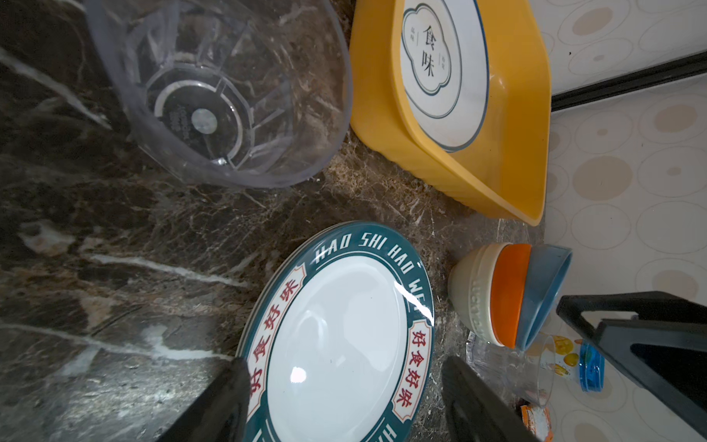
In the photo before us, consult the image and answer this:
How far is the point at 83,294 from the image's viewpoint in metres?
0.119

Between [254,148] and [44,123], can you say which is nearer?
[44,123]

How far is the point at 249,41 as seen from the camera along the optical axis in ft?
0.566

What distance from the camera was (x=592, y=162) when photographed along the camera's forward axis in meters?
0.672

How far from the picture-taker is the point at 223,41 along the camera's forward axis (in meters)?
0.161

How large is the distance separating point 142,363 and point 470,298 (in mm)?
293

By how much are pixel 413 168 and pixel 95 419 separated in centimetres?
26.1

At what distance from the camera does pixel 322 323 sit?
0.201 meters

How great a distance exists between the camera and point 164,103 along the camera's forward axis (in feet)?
0.461

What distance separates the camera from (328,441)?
0.197 metres

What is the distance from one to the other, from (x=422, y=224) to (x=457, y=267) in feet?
0.254

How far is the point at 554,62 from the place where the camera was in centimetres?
63.7

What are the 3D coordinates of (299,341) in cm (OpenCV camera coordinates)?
(-3.9, 8.1, 18.5)

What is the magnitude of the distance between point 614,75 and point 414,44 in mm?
697

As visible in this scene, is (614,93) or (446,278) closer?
(446,278)

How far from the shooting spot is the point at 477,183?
0.775ft

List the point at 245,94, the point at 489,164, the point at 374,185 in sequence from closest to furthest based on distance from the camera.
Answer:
the point at 245,94
the point at 374,185
the point at 489,164

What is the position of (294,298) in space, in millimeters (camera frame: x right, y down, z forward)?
(-41, 50, 177)

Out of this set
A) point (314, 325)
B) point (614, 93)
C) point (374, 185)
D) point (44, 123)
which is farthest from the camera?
point (614, 93)

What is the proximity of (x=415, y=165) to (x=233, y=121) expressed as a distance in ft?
0.499

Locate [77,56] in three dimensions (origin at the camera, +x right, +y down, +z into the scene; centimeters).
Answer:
(-13.0, -7.2, 11.8)

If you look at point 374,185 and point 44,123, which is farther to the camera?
point 374,185

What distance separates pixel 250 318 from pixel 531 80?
1.619ft
